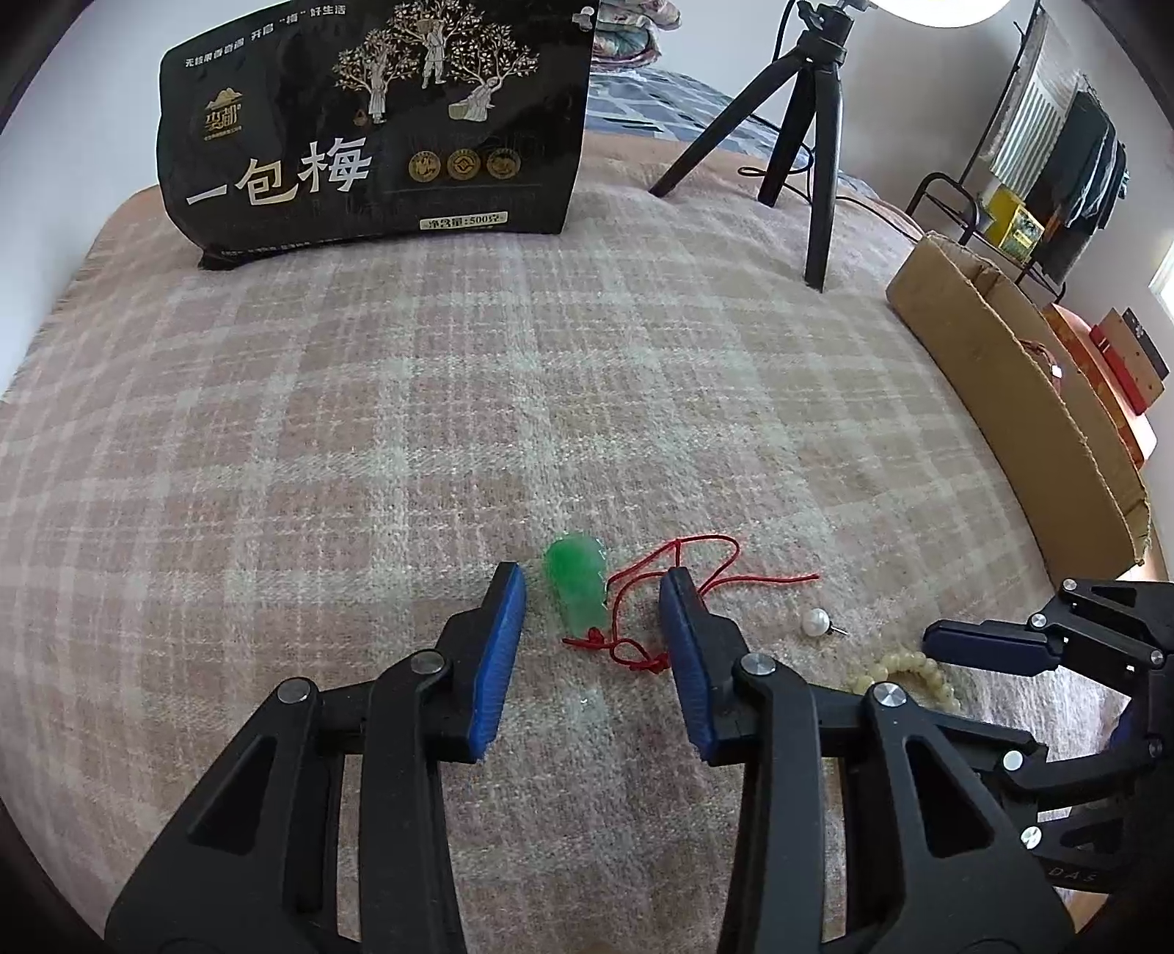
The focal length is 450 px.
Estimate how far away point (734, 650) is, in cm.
8.1
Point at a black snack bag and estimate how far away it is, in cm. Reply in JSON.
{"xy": [375, 133], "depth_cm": 15.8}
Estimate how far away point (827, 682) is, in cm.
11.6
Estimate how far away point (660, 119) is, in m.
0.513
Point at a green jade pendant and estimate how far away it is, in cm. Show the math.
Location: (578, 588)
Opposite edges: (554, 592), (605, 573)
Apparent size = √((605 - 554)² + (592 - 573)²) = 54 px
Real size ≈ 1.6 cm
Depth = focal length × real size / apparent size = 450 × 1.6 / 54 = 13.3 cm
